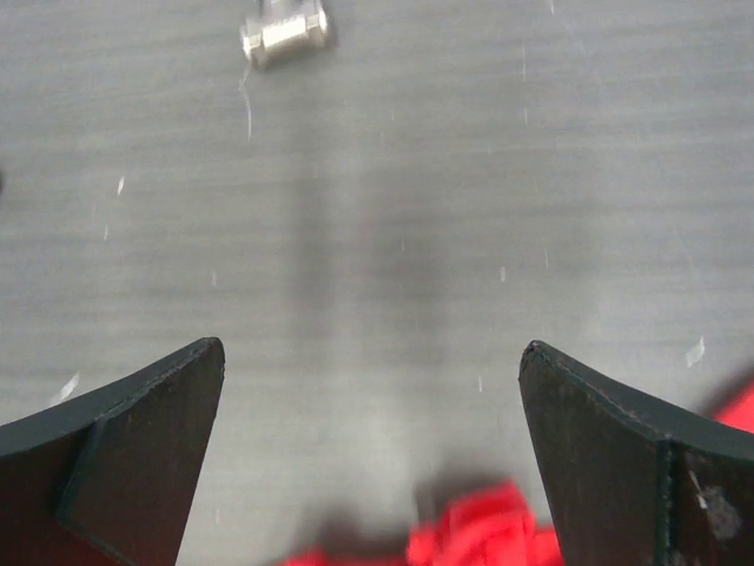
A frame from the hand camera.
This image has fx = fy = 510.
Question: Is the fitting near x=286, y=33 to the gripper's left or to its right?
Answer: left

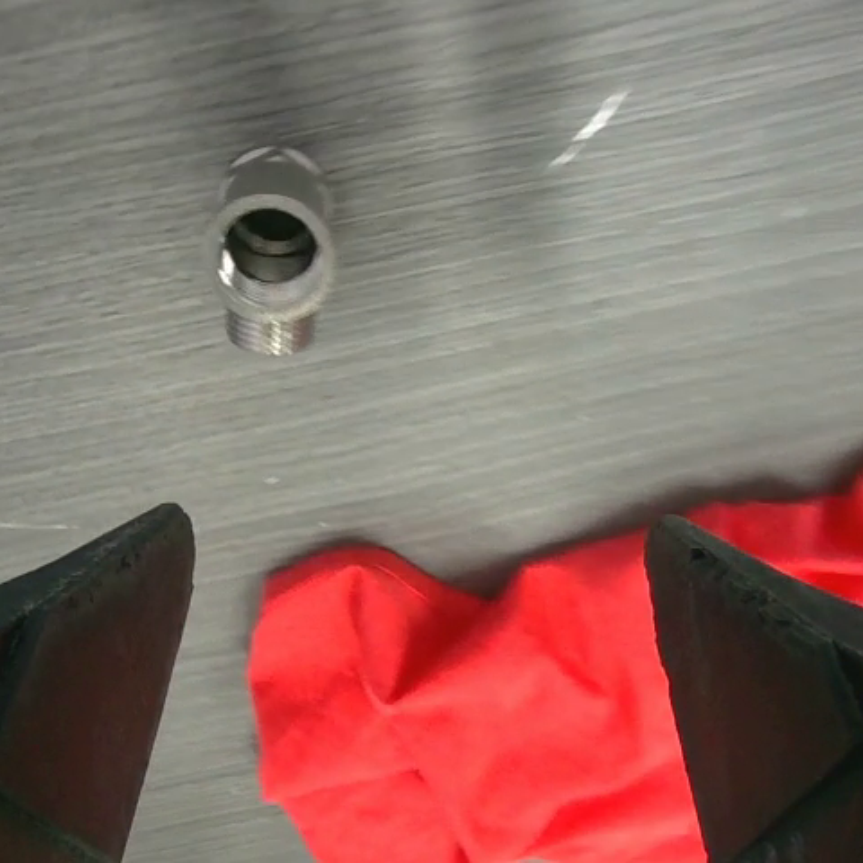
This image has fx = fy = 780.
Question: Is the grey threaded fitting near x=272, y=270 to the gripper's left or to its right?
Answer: left

